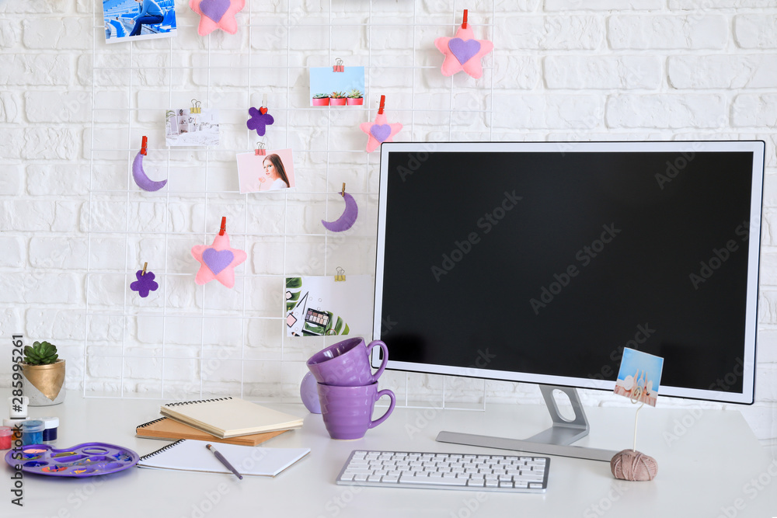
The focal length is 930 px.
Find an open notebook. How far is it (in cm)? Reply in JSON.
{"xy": [232, 454], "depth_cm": 130.0}
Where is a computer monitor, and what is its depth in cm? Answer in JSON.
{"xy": [572, 262], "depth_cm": 135.2}
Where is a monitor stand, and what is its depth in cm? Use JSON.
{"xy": [545, 438], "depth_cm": 138.6}
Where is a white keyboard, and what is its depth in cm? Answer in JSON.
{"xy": [445, 471], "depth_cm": 122.5}
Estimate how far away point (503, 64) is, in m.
1.60
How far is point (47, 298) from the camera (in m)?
1.69
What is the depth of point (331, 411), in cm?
137.7
